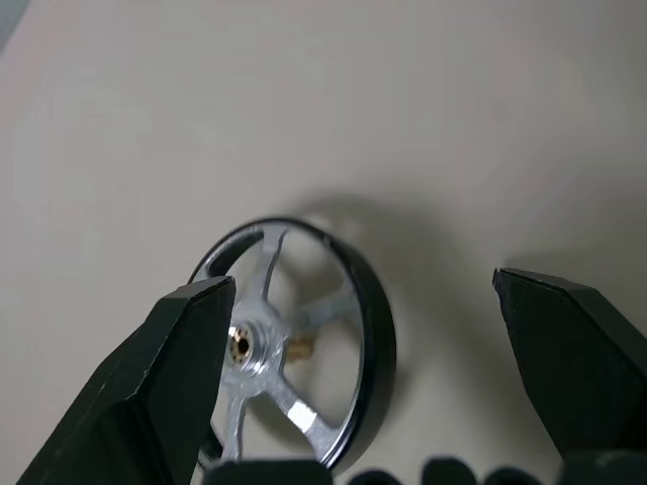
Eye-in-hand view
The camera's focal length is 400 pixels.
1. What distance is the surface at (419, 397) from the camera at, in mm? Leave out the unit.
113
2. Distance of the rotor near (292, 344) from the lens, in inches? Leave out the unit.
5.1
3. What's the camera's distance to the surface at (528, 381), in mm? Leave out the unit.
87
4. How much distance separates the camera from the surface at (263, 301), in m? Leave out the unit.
0.124
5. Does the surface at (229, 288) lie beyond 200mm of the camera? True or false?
False.
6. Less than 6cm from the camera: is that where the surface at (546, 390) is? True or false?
False.
